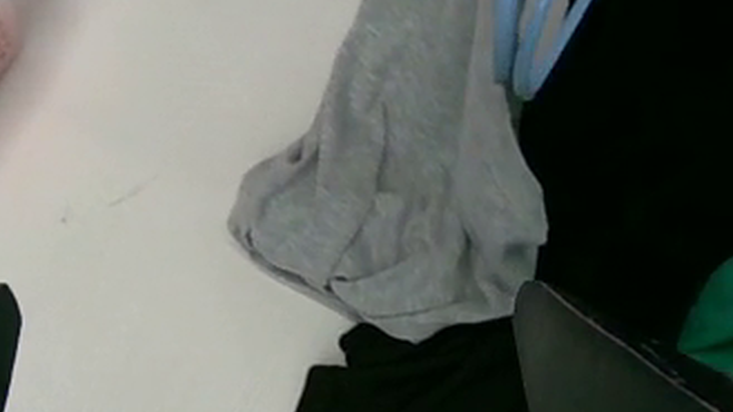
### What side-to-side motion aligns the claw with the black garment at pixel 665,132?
It comes to 20.8 centimetres to the right.

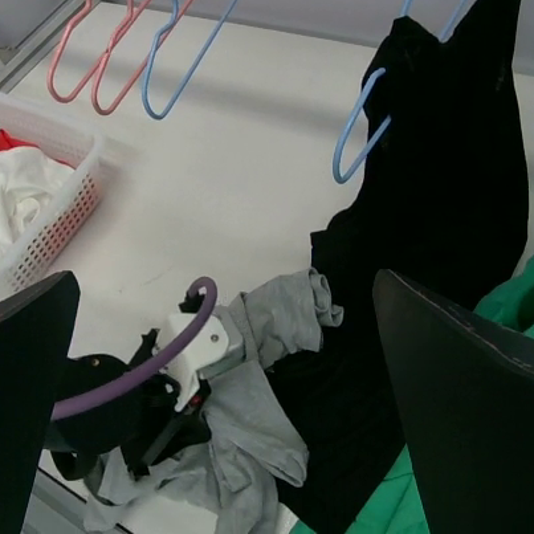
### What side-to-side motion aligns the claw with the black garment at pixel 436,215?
It comes to 20.5 centimetres to the right.

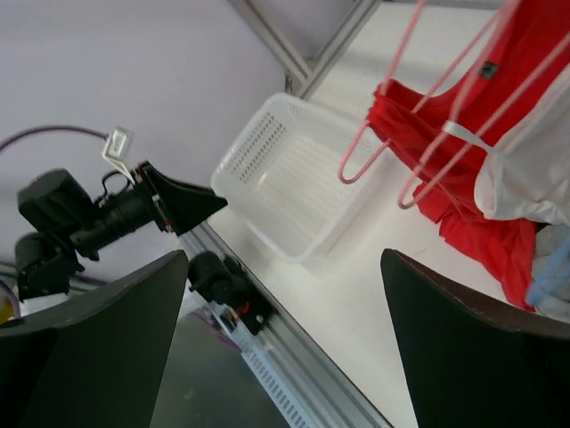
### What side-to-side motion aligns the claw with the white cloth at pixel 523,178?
It comes to 25.3 centimetres to the right.

